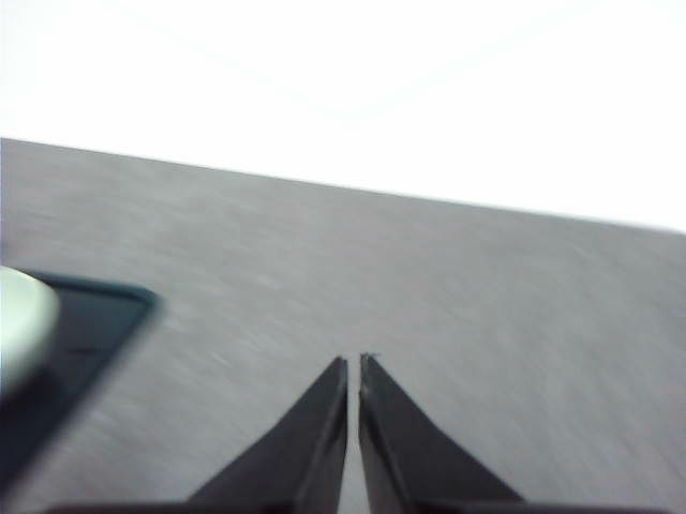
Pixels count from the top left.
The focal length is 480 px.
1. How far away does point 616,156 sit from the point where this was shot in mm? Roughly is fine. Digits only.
659
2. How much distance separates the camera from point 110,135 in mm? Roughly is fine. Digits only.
722
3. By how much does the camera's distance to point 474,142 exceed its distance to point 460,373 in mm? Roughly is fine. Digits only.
265
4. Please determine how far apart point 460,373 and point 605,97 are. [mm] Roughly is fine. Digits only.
437
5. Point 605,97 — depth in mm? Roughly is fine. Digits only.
623
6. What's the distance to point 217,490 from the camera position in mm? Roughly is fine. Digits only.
70
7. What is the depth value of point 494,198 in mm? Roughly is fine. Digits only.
708
